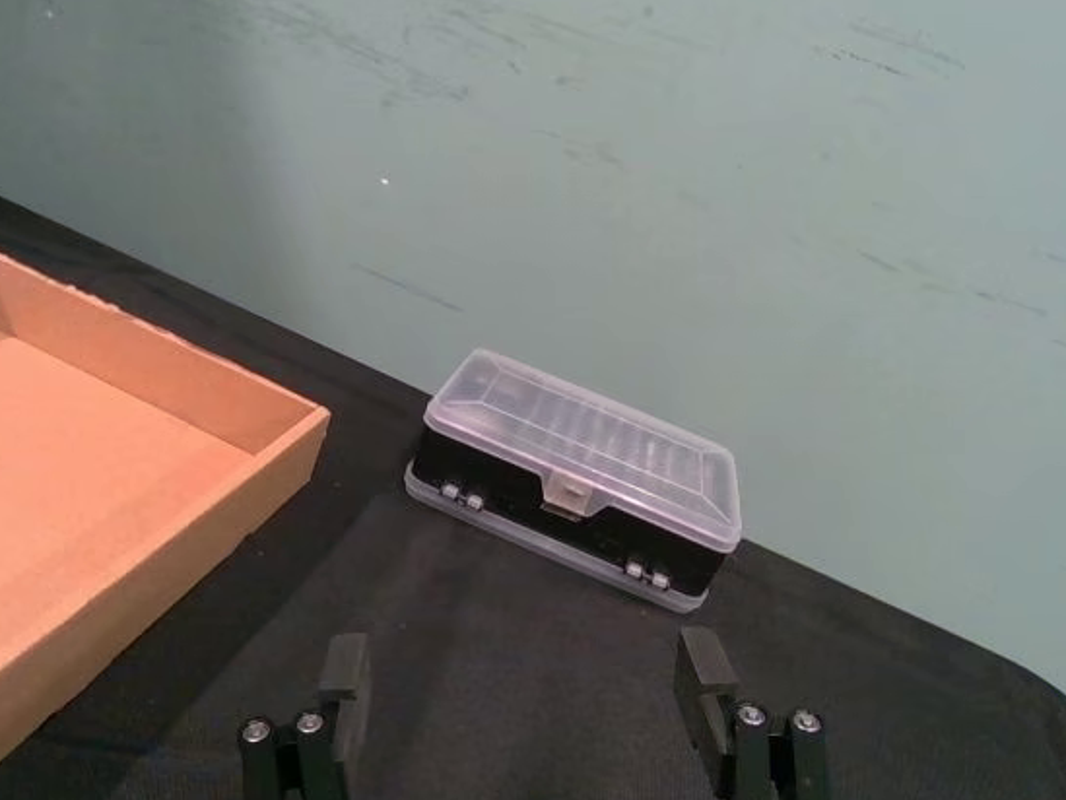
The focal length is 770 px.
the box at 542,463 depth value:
347 mm
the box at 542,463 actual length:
151 mm
